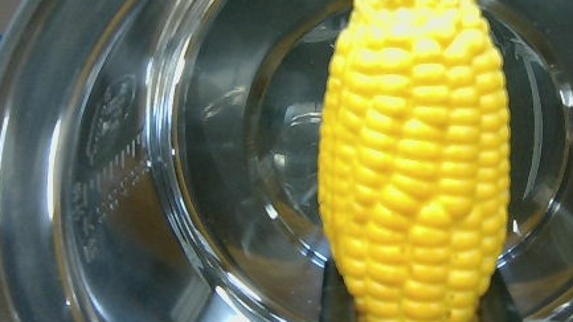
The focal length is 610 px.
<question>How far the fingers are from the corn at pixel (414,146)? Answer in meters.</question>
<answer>0.06</answer>
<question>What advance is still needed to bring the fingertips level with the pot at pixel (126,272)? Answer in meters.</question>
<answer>0.04</answer>
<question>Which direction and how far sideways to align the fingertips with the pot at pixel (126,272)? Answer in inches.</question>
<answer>left 4</answer>
